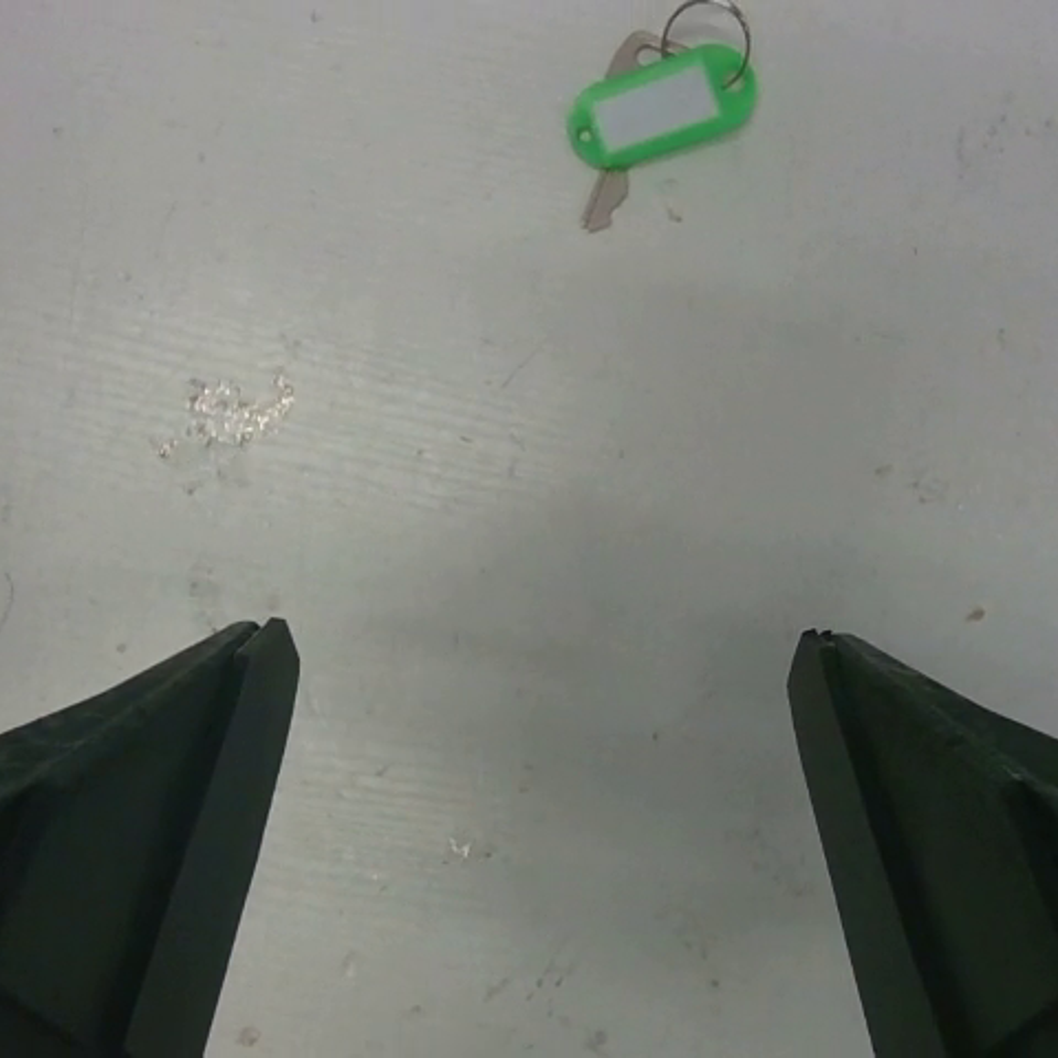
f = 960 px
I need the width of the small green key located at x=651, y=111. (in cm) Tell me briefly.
To fit around the small green key located at x=651, y=111, the fingers should spread 2.2 cm.
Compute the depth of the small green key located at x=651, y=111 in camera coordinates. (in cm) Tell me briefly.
In camera coordinates, the small green key located at x=651, y=111 has a depth of 24.3 cm.
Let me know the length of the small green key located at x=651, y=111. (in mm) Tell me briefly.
The real-world length of the small green key located at x=651, y=111 comes to approximately 49 mm.
